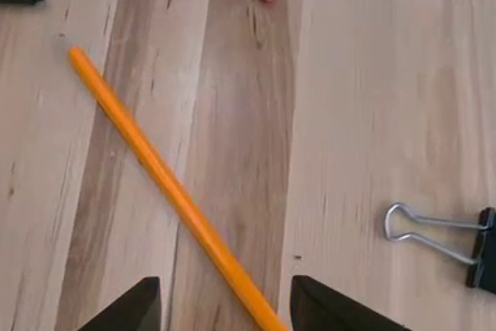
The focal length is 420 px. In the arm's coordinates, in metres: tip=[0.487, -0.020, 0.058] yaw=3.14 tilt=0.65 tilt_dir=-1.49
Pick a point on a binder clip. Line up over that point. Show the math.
Binder clip: at (477, 243)
Where the gripper would land: (227, 308)
Error right in the picture: about 0.099 m
Error up in the picture: about 0.024 m
Picture right, in the arm's axes = (cos(yaw), sin(yaw)) = (cos(3.14), sin(3.14)) = (-1.000, 0.002)
Picture up, in the arm's axes = (-sin(yaw), cos(yaw)) = (-0.002, -1.000)
Move = error right * picture right + error up * picture up = 0.099 * (-1.000, 0.002) + 0.024 * (-0.002, -1.000) = (-0.099, -0.024) m
New position = tip + move = (0.487, -0.020) + (-0.099, -0.024) = (0.388, -0.044) m
Length of the move = sqrt((-0.099)^2 + (-0.024)^2) = 0.102 m
Lined up to begin with (within 0.02 m)? 0.102 >= 0.02, so no
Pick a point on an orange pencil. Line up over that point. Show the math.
Orange pencil: at (182, 213)
Where the gripper would land: (227, 308)
Error right in the picture: about -0.017 m
Error up in the picture: about 0.038 m
Picture right, in the arm's axes = (cos(yaw), sin(yaw)) = (cos(3.14), sin(3.14)) = (-1.000, 0.002)
Picture up, in the arm's axes = (-sin(yaw), cos(yaw)) = (-0.002, -1.000)
Move = error right * picture right + error up * picture up = -0.017 * (-1.000, 0.002) + 0.038 * (-0.002, -1.000) = (0.017, -0.038) m
New position = tip + move = (0.487, -0.020) + (0.017, -0.038) = (0.504, -0.058) m
Length of the move = sqrt(0.017^2 + (-0.038)^2) = 0.042 m
Lined up to begin with (within 0.02 m)? 0.042 >= 0.02, so no
